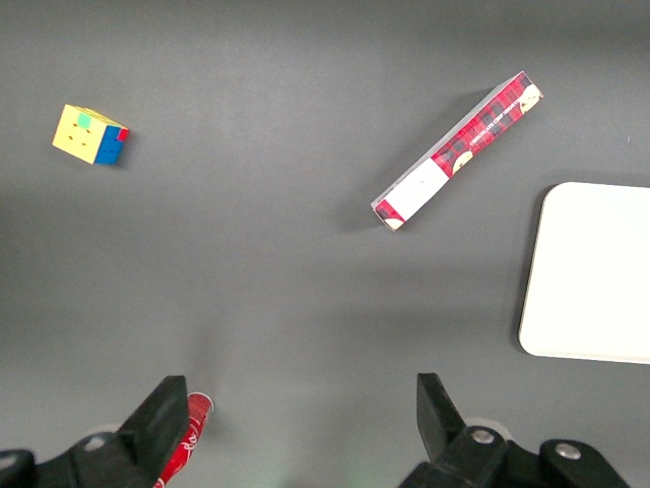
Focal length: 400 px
Judging by depth only, is the colour cube @ (91, 136) nearer to the viewer than the pale tray @ (593, 269)?
yes
Judging by depth only, is the red cookie box @ (456, 153) nearer to the viewer than the spot at pixel (250, 412)?
yes
Judging by depth only, is the spot at pixel (334, 446) nearer to the viewer than the spot at pixel (425, 106)?
no
What's the depth of the spot at pixel (48, 246) in this frame?
roughly 23 inches
how far is the colour cube @ (91, 136) from the red cookie box @ (456, 153) in real life
roughly 18 inches
